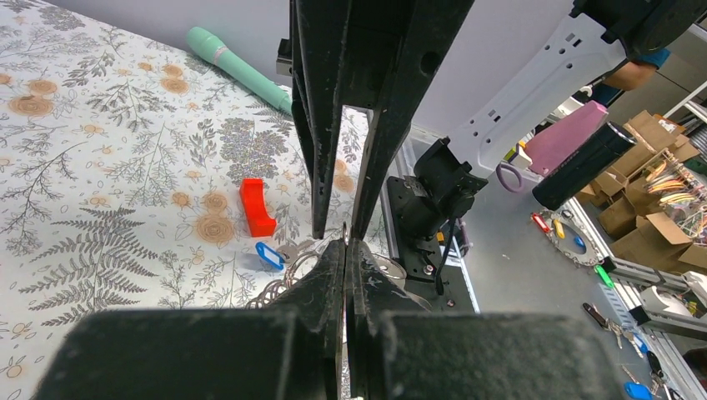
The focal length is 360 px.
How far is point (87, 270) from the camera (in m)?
0.33
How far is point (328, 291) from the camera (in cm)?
8.8
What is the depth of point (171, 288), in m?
0.35
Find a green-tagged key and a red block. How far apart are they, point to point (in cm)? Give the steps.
Green-tagged key: pixel (602, 274), depth ≈ 71.5 cm
Red block: pixel (261, 224), depth ≈ 42.8 cm
Gap across the image ≈ 62.1 cm
Depth gap = 71.5 - 42.8 = 28.7 cm
Straight-line distance = sqrt(gap across the image^2 + depth gap^2) = sqrt(62.1^2 + 28.7^2) = 68.4 cm
